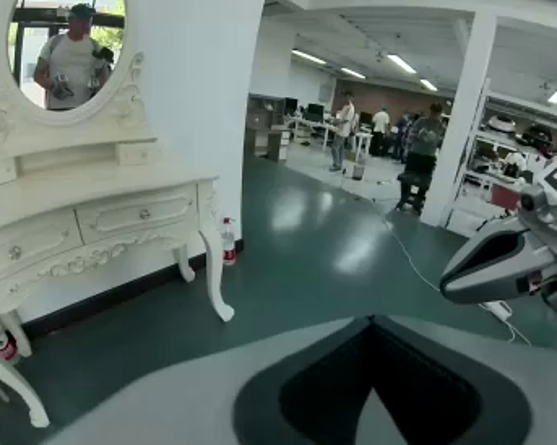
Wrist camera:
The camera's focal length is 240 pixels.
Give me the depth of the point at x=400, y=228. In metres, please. About 2.51 m
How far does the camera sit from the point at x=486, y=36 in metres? About 1.42 m
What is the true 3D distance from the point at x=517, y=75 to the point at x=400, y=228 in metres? About 3.64 m
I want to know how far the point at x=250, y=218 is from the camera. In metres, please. About 2.44 m
